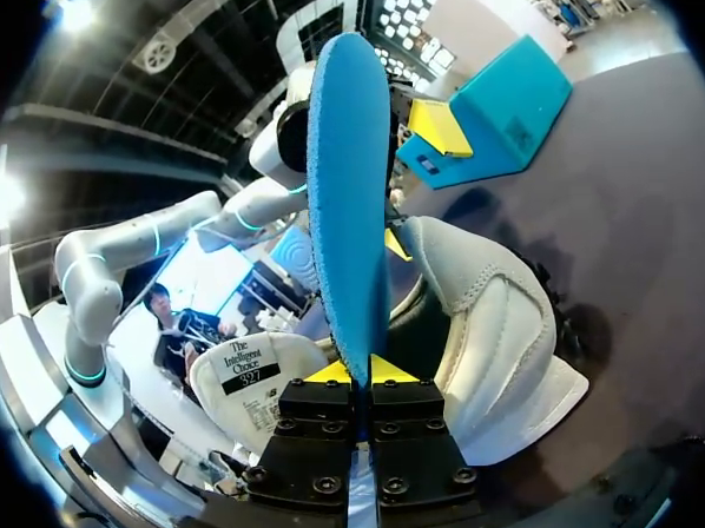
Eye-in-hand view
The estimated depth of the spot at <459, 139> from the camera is 113 millimetres.
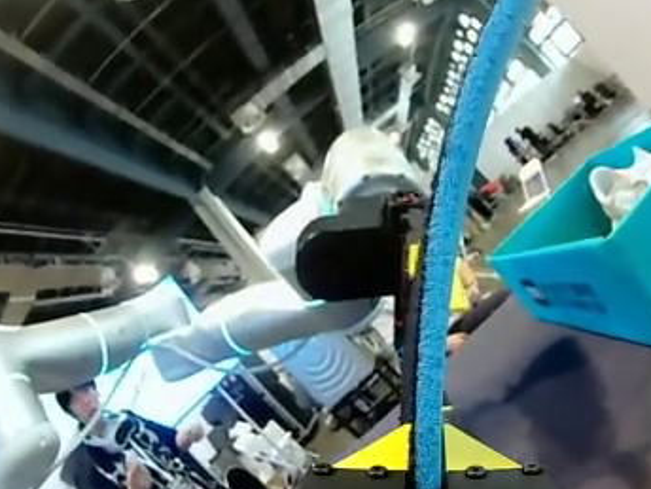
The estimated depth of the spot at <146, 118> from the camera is 5024 millimetres.
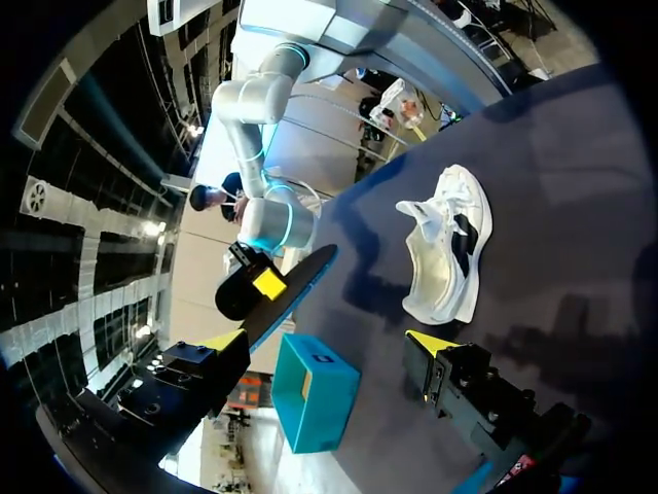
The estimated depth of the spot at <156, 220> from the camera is 4942 millimetres.
